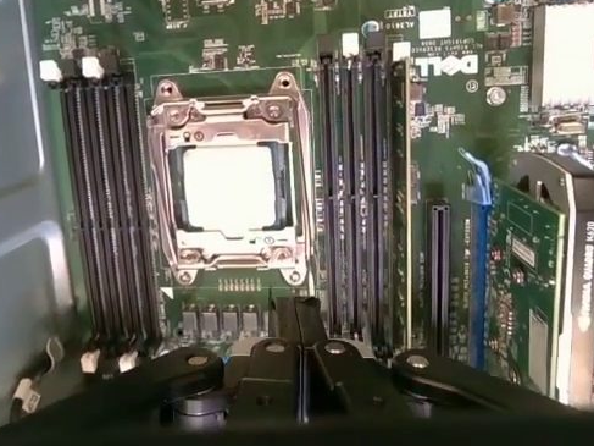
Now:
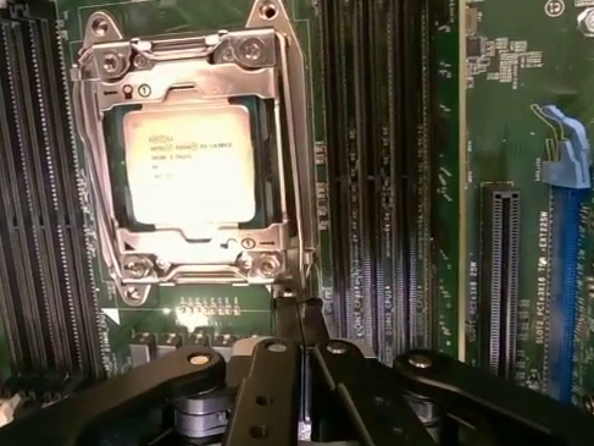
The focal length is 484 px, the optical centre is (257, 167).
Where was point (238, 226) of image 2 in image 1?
[262, 229]
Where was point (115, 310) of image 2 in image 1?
[170, 289]
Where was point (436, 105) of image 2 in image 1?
[395, 149]
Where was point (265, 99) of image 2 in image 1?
[282, 143]
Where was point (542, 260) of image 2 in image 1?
[466, 251]
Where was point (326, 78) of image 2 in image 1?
[323, 129]
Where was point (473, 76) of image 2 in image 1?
[421, 128]
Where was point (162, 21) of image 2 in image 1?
[210, 86]
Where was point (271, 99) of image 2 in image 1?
[286, 143]
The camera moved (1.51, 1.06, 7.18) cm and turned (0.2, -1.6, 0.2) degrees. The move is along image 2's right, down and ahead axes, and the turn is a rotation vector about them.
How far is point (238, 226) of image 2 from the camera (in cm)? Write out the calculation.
In image 1: (262, 229)
Lens distortion: small
Without the rotation = (262, 229) rotated by (-0.2, 1.6, -0.2) degrees = (276, 231)
Disparity in x = 276 − 238 = 38 px
Pixels from centre = 276 − 257 = 19 px
Depth = (focal length × move right − pixels from centre × move ahead) / disparity = (484 × 1.51 − 19 × 7.18) / 38 = (730.84 − 136.42) / 38 = 594.42 / 38 = 15.6 cm
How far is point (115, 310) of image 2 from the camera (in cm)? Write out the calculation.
In image 1: (170, 289)
Lens distortion: small
Without the rotation = (170, 289) rotated by (-0.2, 1.6, -0.2) degrees = (184, 291)
Disparity in x = 184 − 115 = 69 px
Pixels from centre = 184 − 257 = -73 px
Depth = (focal length × move right − pixels from centre × move ahead) / disparity = (484 × 1.51 − (-73) × 7.18) / 69 = (730.84 − (-524.14)) / 69 = 1254.98 / 69 = 18.2 cm
